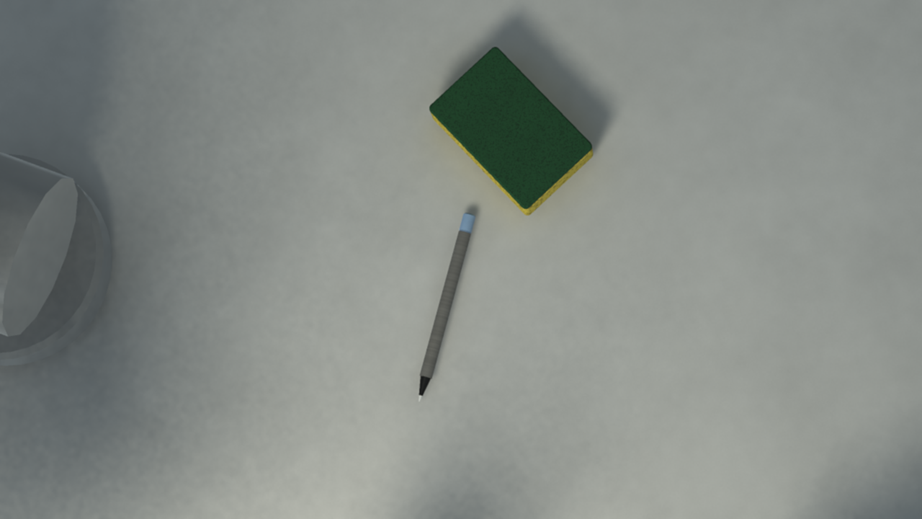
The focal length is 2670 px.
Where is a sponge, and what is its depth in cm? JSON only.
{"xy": [511, 130], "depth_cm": 174.5}
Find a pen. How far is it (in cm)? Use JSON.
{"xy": [446, 301], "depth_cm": 175.0}
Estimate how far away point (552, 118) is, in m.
1.745
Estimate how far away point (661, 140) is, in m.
1.766
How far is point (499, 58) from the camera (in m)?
1.755
